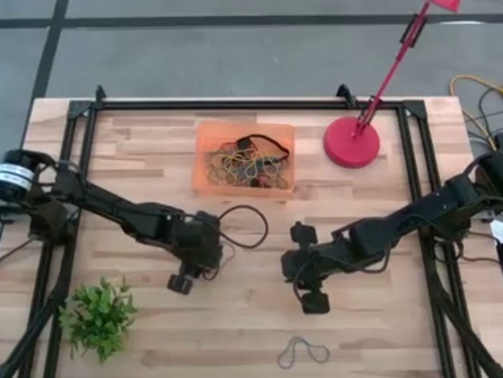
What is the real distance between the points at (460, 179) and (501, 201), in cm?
6.8
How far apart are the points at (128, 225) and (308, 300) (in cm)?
38.5
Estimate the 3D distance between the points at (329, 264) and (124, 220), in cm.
37.8
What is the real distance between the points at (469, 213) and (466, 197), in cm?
17.6
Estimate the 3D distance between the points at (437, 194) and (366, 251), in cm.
15.7
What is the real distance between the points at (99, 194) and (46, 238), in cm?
28.3
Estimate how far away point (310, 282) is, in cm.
88.0
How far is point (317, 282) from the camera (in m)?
0.888
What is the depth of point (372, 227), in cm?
75.1
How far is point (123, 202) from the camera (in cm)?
76.3
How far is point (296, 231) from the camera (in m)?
0.912
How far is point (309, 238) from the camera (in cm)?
91.4
